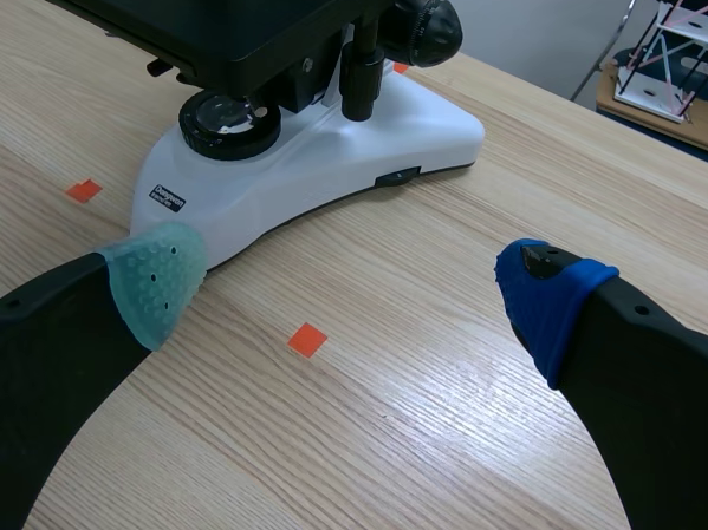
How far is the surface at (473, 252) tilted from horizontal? Approximately 0 degrees
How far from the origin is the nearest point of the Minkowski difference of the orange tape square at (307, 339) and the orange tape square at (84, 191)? Approximately 19.6 centimetres
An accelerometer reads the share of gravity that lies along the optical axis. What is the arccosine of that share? Approximately 33 degrees
